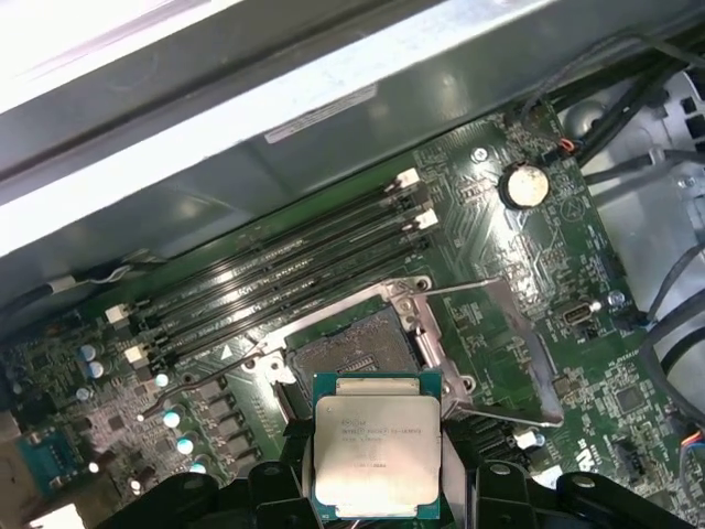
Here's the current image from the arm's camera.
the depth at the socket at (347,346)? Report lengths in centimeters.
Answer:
I'd estimate 21.7 centimeters.
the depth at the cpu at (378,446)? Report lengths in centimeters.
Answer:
I'd estimate 14.3 centimeters.
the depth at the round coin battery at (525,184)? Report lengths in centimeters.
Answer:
I'd estimate 21.2 centimeters.
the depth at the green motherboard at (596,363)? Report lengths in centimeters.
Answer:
I'd estimate 22.4 centimeters.
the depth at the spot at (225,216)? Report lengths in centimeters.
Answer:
I'd estimate 18.9 centimeters.
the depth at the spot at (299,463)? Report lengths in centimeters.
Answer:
I'd estimate 11.8 centimeters.
